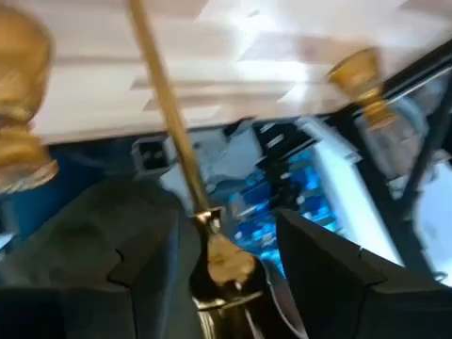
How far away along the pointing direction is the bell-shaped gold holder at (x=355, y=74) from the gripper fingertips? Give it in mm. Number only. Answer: 325
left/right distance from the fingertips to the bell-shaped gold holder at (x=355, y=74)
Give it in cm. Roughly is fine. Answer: 19 to the right
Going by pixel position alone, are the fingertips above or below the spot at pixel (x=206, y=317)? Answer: above
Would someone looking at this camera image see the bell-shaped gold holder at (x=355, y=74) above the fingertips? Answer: yes
